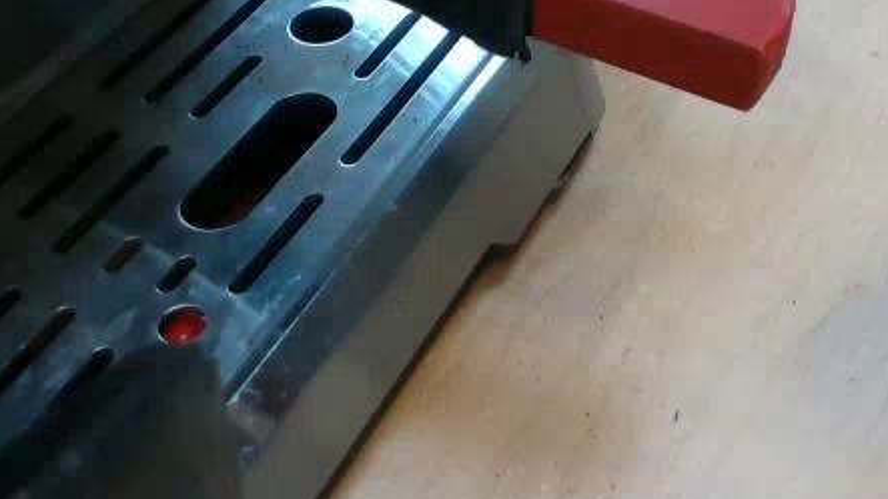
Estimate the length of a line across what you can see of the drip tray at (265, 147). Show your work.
True span ≈ 13.0 cm
Edge pixels: (44, 89), (409, 364)
Span in pixels = √((409 − 44)² + (364 − 89)²) = 457 px
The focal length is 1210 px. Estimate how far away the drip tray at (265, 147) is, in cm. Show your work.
Depth = focal length × true span ÷ span in pixels = 1210 × 13.0 ÷ 457 = 34.4 cm
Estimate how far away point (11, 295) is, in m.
0.29
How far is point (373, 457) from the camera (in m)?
0.32
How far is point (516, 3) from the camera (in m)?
0.22
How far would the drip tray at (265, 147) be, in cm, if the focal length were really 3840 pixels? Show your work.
Depth = focal length × true span ÷ span in pixels = 3840 × 13.0 ÷ 457 = 109.2 cm
